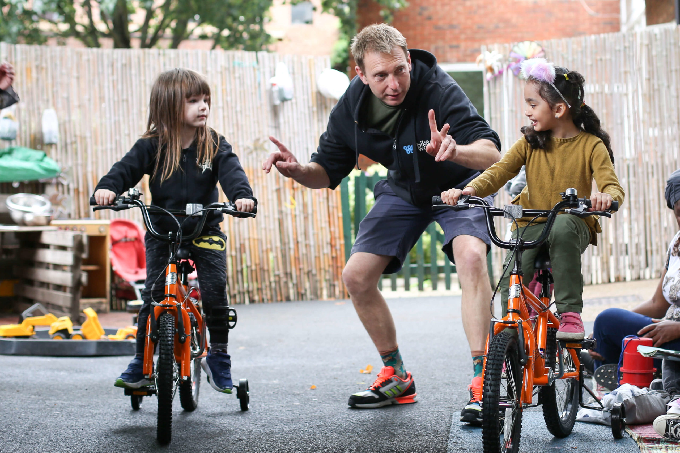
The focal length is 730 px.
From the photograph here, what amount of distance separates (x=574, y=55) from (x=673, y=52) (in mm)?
1059

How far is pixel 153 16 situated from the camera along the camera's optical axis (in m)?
15.2

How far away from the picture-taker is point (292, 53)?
1919cm

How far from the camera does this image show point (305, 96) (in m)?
8.52

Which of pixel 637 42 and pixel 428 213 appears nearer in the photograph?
pixel 428 213

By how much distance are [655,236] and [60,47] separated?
6919 mm

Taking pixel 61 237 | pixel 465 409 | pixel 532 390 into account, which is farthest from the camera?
pixel 61 237

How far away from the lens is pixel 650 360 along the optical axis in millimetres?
3447

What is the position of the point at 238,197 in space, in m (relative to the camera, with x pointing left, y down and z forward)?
(0.50, -0.14, 3.60)

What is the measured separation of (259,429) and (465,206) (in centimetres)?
148

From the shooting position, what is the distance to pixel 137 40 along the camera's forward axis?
20.1 meters

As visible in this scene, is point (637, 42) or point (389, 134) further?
point (637, 42)

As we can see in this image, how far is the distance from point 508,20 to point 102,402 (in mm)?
12787

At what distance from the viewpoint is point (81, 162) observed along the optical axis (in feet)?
25.9

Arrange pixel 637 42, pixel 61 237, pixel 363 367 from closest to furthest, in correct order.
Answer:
pixel 363 367 < pixel 61 237 < pixel 637 42

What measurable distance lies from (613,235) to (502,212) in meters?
6.09

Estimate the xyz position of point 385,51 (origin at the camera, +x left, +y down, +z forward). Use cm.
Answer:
(-21, -82, 340)

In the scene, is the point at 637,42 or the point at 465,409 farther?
the point at 637,42

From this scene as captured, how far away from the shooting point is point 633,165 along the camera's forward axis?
26.8 ft

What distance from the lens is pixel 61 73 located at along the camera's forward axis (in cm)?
792

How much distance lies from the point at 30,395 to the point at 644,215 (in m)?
6.71

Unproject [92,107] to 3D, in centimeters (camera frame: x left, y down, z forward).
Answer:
(272, -131, 797)

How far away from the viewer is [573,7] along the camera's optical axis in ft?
48.4
